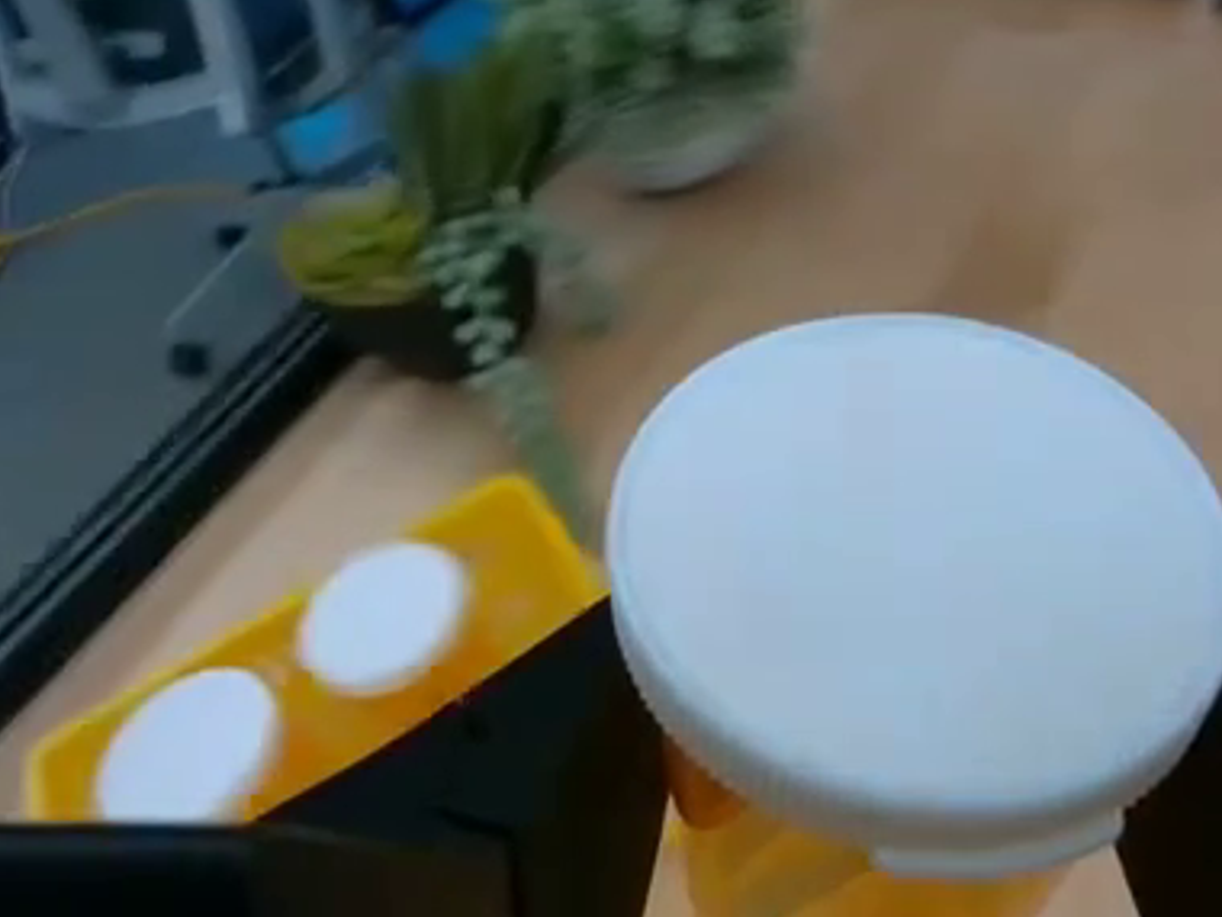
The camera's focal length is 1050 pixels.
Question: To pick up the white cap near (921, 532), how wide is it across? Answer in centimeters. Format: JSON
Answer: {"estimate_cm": 4.3}

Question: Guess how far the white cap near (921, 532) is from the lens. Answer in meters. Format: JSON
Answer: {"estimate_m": 0.073}

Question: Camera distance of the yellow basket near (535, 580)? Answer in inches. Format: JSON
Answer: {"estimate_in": 12.2}

